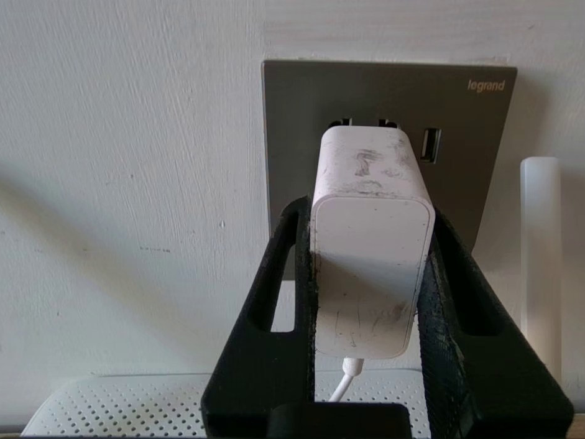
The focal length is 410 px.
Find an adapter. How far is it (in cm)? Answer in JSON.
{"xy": [371, 227], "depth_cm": 9.9}
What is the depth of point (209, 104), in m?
0.146
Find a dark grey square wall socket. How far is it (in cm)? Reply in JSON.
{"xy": [442, 101], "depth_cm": 14.0}
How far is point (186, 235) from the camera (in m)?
0.172
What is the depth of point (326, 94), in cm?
13.8
